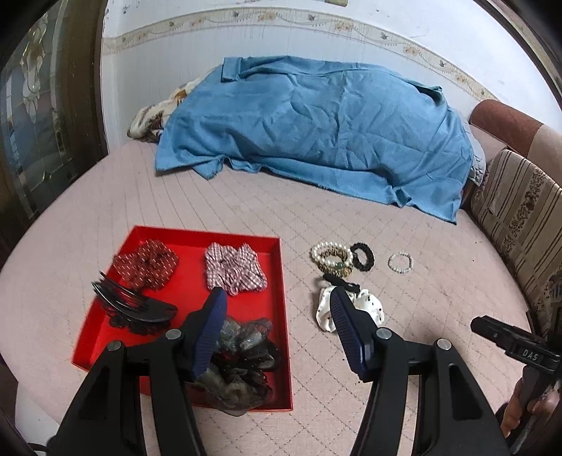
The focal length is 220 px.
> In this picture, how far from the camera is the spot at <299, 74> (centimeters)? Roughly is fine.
59 centimeters.
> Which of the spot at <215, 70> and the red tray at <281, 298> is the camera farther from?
The spot at <215, 70>.
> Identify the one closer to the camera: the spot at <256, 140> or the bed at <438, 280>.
The bed at <438, 280>.
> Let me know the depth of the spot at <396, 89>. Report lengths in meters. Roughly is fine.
0.49 meters.
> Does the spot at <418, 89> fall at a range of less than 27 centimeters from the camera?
No.
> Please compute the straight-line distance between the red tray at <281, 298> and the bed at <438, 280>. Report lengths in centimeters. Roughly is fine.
33 centimeters.
